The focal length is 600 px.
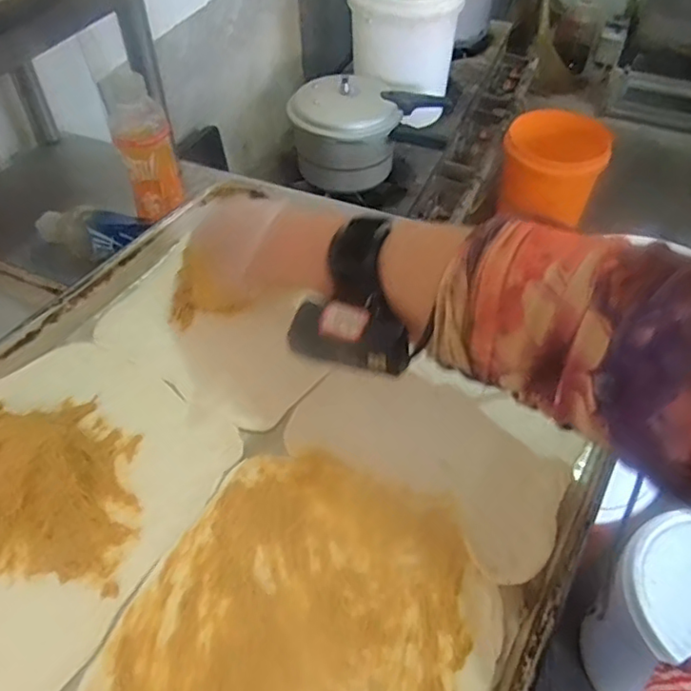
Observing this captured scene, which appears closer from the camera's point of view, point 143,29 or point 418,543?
point 418,543

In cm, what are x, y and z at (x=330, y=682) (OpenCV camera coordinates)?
(-0.8, 17.5, 31.3)

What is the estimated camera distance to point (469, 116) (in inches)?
76.34

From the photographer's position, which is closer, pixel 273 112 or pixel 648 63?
pixel 273 112

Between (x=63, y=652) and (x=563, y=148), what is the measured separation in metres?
1.887

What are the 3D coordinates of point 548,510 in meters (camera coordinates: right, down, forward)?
(0.127, 0.104, 0.377)

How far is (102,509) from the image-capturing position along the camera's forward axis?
37.0cm

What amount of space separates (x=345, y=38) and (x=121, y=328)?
1703mm

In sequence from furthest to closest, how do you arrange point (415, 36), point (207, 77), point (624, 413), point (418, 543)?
1. point (415, 36)
2. point (207, 77)
3. point (418, 543)
4. point (624, 413)

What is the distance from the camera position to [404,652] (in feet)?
1.069

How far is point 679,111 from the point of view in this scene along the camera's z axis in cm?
245.7

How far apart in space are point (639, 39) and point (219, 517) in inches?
106.20

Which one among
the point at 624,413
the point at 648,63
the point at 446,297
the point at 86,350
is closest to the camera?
the point at 624,413

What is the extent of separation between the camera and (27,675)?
318mm

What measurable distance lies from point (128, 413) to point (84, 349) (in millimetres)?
76

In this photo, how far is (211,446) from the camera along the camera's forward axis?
0.403m

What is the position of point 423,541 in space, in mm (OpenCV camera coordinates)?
(47, 118, 362)

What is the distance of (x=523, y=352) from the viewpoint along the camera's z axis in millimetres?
315

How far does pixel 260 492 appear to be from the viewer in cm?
38.0

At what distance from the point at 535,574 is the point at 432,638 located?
0.236ft

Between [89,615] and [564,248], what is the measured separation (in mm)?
322

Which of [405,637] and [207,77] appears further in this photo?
[207,77]

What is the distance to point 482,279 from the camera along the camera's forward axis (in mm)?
308
